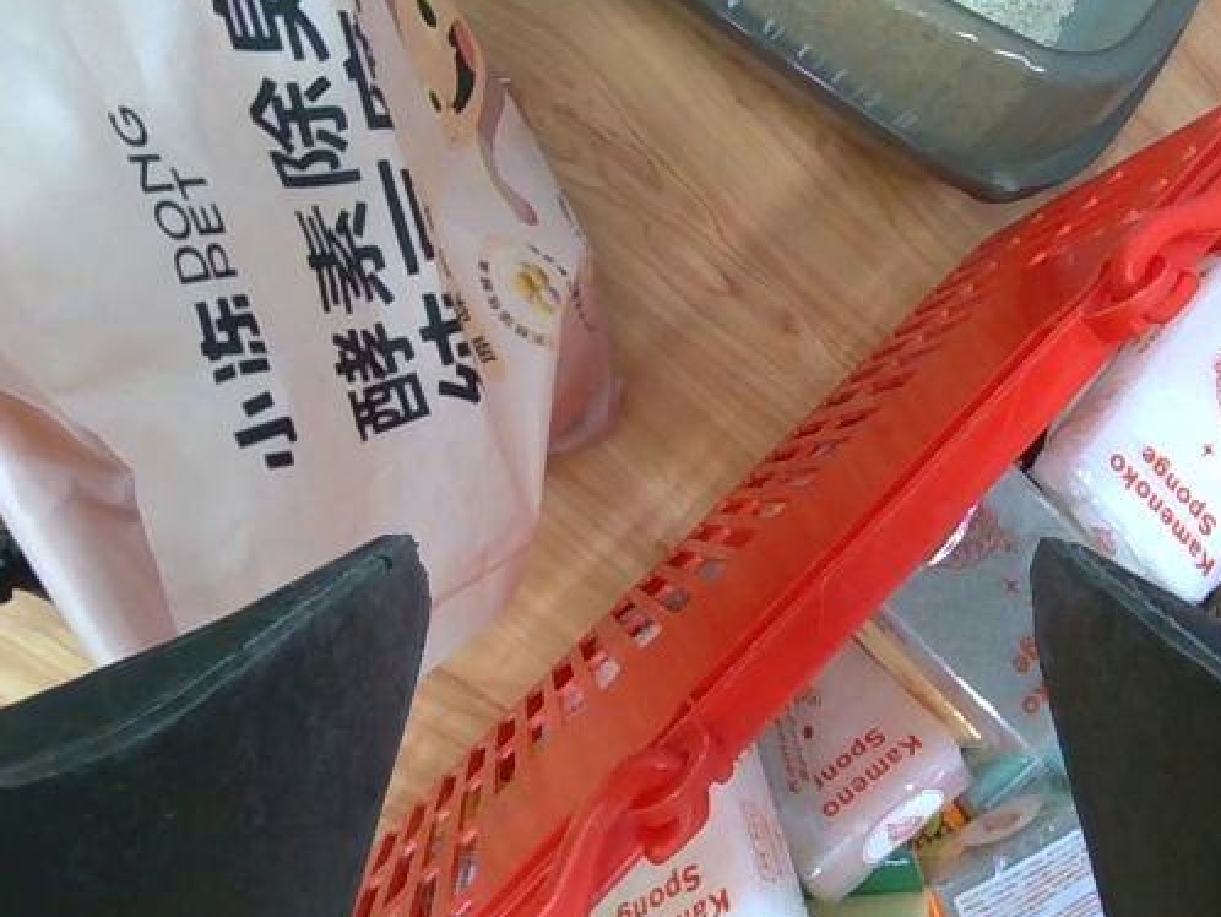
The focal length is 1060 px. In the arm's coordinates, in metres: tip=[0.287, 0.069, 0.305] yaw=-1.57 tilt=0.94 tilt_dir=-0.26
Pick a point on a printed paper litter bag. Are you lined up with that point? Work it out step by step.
Printed paper litter bag: at (163, 160)
Where the gripper would land if lowered vertically: (487, 494)
Offset right in the image: about -0.079 m
Offset up in the image: about 0.069 m
Image right, in the arm's axes = (cos(yaw), sin(yaw)) = (cos(-1.57), sin(-1.57)) = (0.001, -1.000)
Image up, in the arm's axes = (-sin(yaw), cos(yaw)) = (1.000, 0.001)
Move = offset right * image right + offset up * image up = -0.079 * (0.001, -1.000) + 0.069 * (1.000, 0.001) = (0.069, 0.079) m
Target = tip + move = (0.287, 0.069) + (0.069, 0.079) = (0.356, 0.148) m
Distance to move = sqrt(0.069^2 + 0.079^2) = 0.105 m
Lined up (within 0.02 m)? 0.105 >= 0.02, so no
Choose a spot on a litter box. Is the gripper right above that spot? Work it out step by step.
Litter box: at (1001, 109)
Where the gripper would land if lowered vertically: (487, 494)
Offset right in the image: about 0.174 m
Offset up in the image: about 0.142 m
Image right, in the arm's axes = (cos(yaw), sin(yaw)) = (cos(-1.57), sin(-1.57)) = (0.001, -1.000)
Image up, in the arm's axes = (-sin(yaw), cos(yaw)) = (1.000, 0.001)
Move = offset right * image right + offset up * image up = 0.174 * (0.001, -1.000) + 0.142 * (1.000, 0.001) = (0.142, -0.174) m
Target = tip + move = (0.287, 0.069) + (0.142, -0.174) = (0.429, -0.105) m
Distance to move = sqrt(0.142^2 + (-0.174)^2) = 0.225 m
Lined up (within 0.02 m)? 0.225 >= 0.02, so no
